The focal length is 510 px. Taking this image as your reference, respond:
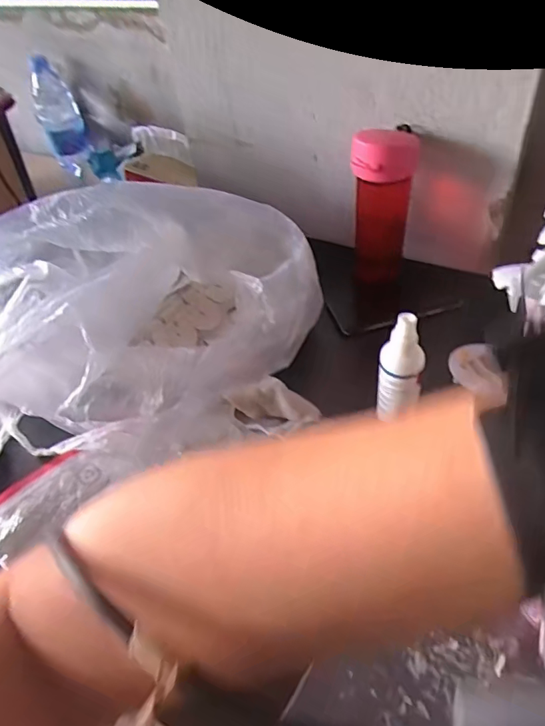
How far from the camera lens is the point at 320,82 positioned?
0.616 m

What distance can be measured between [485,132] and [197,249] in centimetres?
35.0

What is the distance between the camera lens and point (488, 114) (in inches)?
21.62

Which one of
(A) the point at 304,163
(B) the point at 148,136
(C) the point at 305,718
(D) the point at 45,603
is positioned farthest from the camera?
(B) the point at 148,136

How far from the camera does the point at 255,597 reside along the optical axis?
0.414 feet

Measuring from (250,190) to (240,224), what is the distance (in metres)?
0.222

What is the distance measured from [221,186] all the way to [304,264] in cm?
30.6

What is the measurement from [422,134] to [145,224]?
335mm

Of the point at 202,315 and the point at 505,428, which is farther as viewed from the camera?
the point at 202,315

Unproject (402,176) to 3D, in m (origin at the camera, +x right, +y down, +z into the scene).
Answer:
(0.148, -0.212, 0.575)

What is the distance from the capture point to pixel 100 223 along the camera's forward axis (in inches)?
21.20

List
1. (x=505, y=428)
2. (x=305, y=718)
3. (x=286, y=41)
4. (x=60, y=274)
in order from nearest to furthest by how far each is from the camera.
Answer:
(x=505, y=428) < (x=305, y=718) < (x=60, y=274) < (x=286, y=41)

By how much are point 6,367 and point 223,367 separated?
0.204 metres

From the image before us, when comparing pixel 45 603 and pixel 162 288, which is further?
pixel 162 288

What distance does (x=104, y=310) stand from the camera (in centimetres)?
52.1

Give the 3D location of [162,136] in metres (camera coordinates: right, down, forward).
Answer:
(-0.177, -0.364, 0.817)

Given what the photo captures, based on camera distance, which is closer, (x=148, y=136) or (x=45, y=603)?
(x=45, y=603)

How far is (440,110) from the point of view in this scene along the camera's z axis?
0.569 meters

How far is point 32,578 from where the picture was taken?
158mm

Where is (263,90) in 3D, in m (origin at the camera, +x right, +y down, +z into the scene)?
(-0.012, -0.354, 0.660)

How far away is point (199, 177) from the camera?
80.3 cm

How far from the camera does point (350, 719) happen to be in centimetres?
33.8

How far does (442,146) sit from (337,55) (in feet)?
0.525
